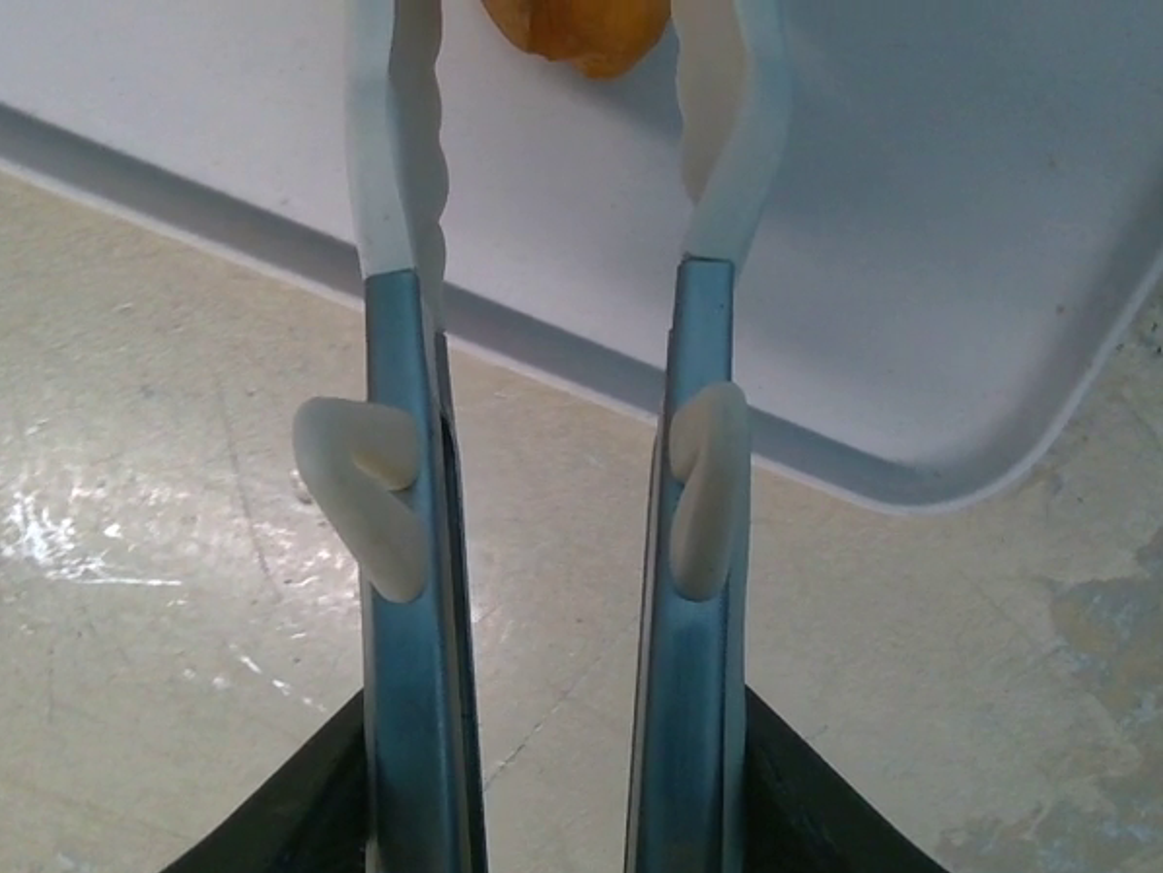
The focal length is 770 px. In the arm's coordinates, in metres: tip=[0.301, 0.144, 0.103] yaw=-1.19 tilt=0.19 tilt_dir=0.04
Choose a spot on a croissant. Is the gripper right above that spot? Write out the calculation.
Croissant: at (599, 37)
Spot straight below the gripper: (528, 477)
Gap right in the picture ≈ 0.016 m
Gap up in the picture ≈ 0.093 m
Picture right, in the arm's axes = (cos(yaw), sin(yaw)) = (cos(-1.19), sin(-1.19)) = (0.372, -0.928)
Picture up, in the arm's axes = (-sin(yaw), cos(yaw)) = (0.928, 0.372)
Move = gap right × picture right + gap up × picture up = 0.016 × (0.372, -0.928) + 0.093 × (0.928, 0.372) = (0.092, 0.020) m
New position = tip + move = (0.301, 0.144) + (0.092, 0.020) = (0.393, 0.164) m
Distance to move = √(0.092² + 0.020²) = 0.094 m
Lined up (within 0.02 m)? 0.094 ≥ 0.02, so no
